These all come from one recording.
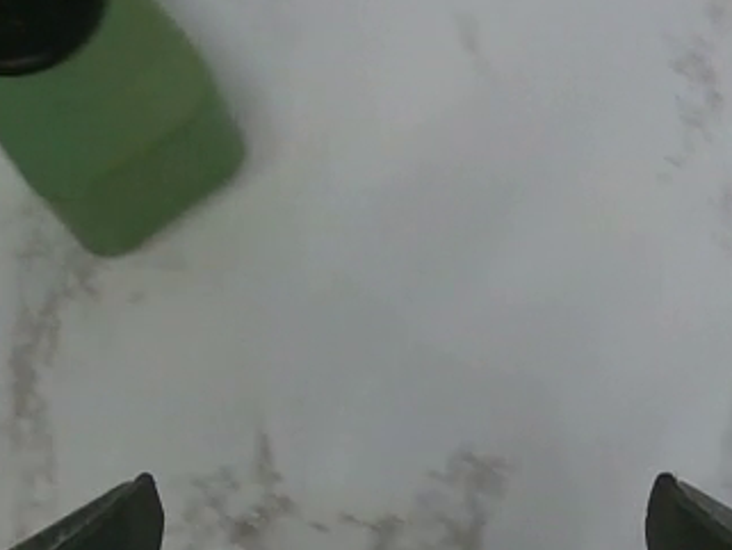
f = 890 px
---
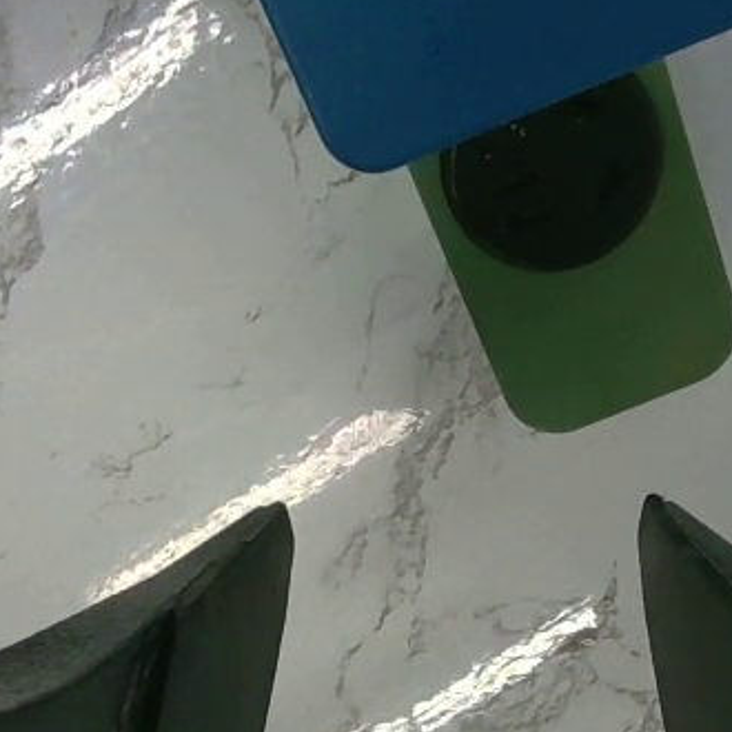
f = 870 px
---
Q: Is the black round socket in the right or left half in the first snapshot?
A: left
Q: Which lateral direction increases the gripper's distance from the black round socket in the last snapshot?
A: left
